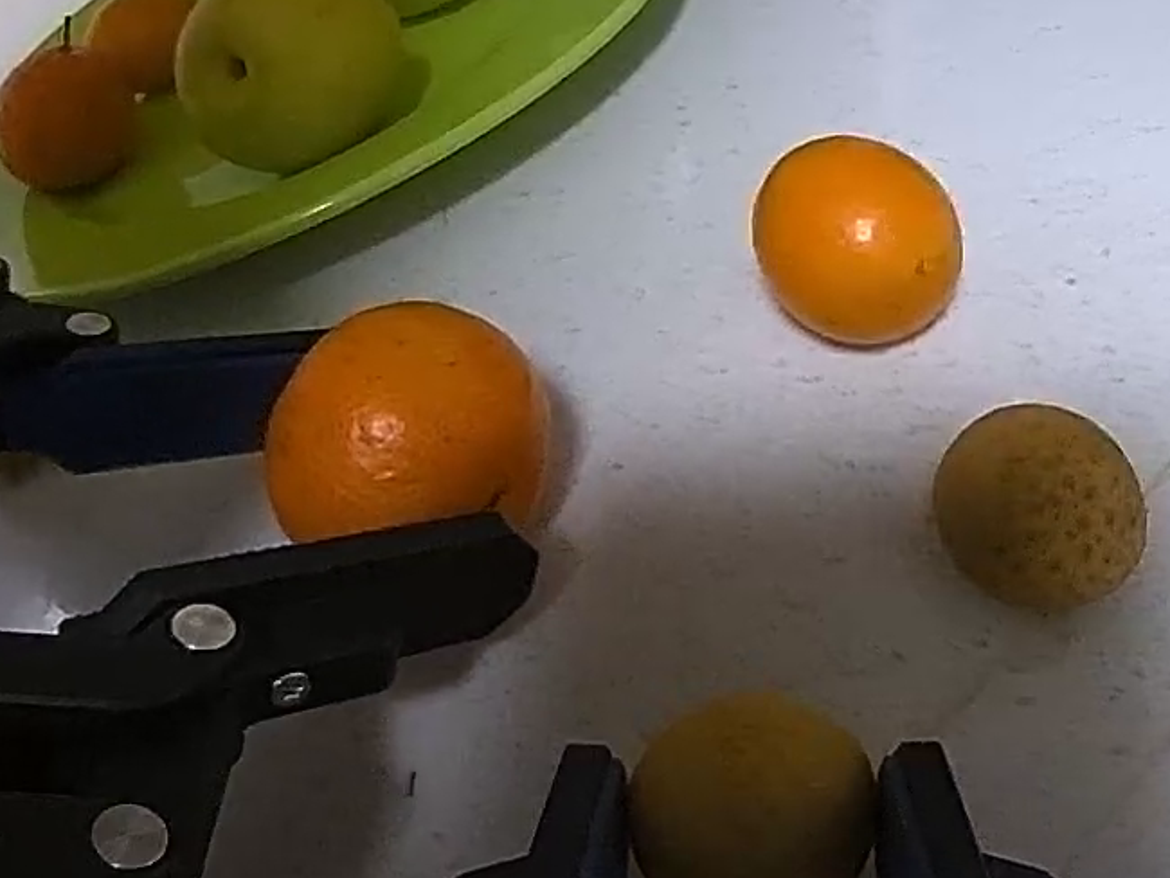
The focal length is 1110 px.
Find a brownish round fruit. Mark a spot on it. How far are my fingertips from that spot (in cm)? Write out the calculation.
Where the fingertips would meet: pixel (758, 781), depth ≈ 12.9 cm
Brownish round fruit: pixel (1039, 506), depth ≈ 13.4 cm
Forward = object depth - fingertip depth = 13.4 - 12.9 = 0.5 cm
Right of the fingertips ≈ 3.5 cm
Down from the fingertips ≈ -3.3 cm
Straight-line distance = sqrt(forward^2 + right^2 + down^2) = sqrt(0.5^2 + 3.5^2 + (-3.3)^2) = 4.8 cm
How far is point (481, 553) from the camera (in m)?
0.133
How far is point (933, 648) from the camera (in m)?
0.145
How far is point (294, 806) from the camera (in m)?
0.143
